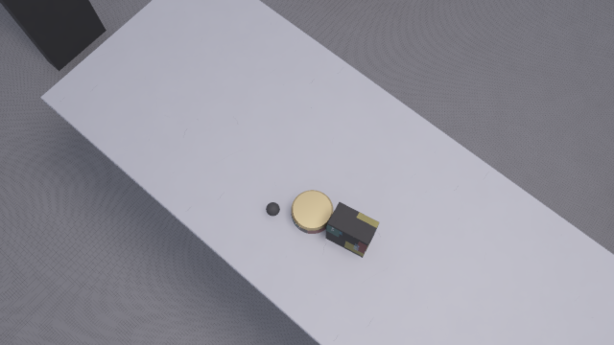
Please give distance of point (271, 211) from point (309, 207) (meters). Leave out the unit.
0.076

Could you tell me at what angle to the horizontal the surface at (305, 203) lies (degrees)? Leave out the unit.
0

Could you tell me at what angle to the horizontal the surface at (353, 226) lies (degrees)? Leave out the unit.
0

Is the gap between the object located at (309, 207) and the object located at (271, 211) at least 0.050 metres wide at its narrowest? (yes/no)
no

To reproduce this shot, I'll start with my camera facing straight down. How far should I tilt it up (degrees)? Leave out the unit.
21

